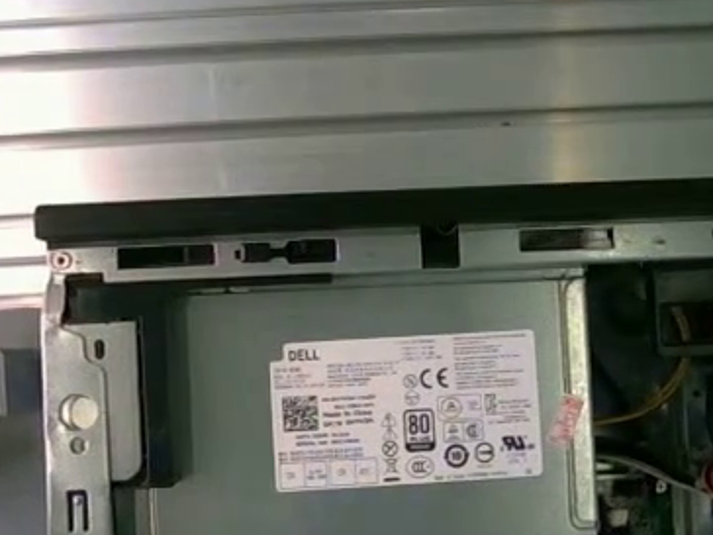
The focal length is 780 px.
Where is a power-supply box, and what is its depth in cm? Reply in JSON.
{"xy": [363, 434], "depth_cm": 22.2}
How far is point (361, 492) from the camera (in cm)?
22.2
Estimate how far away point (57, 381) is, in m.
0.208
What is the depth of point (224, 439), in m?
0.221
